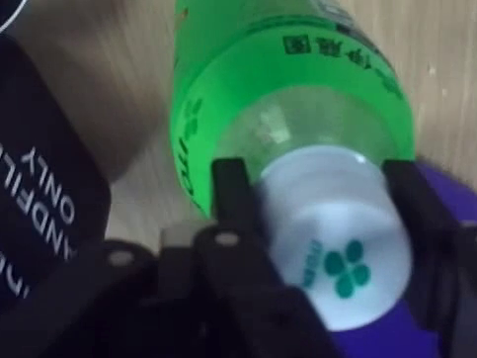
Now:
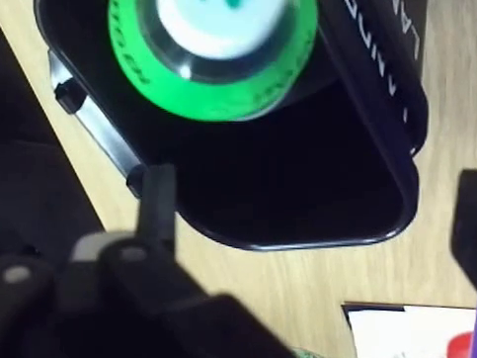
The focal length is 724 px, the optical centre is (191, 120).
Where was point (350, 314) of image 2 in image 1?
out of view
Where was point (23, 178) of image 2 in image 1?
out of view
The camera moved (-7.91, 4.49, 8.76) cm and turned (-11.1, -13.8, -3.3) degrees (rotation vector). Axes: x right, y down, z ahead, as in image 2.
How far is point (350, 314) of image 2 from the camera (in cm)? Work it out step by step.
Match in image 1: out of view, so can't triangulate
Depth ≈ 78.1 cm
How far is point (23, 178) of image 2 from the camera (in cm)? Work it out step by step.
Match in image 1: out of view, so can't triangulate
Depth ≈ 217.5 cm
